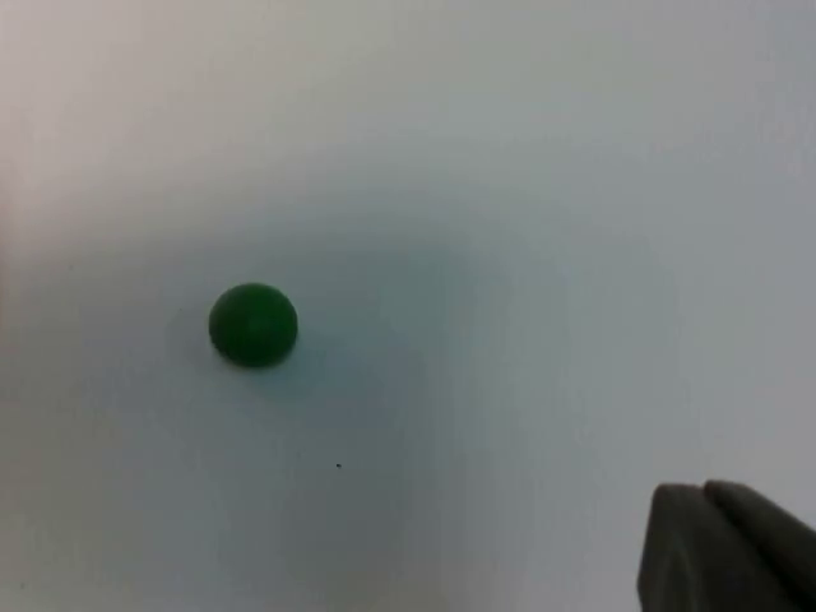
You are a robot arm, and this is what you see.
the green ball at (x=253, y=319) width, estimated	4.4cm
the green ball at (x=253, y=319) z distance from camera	39.0cm
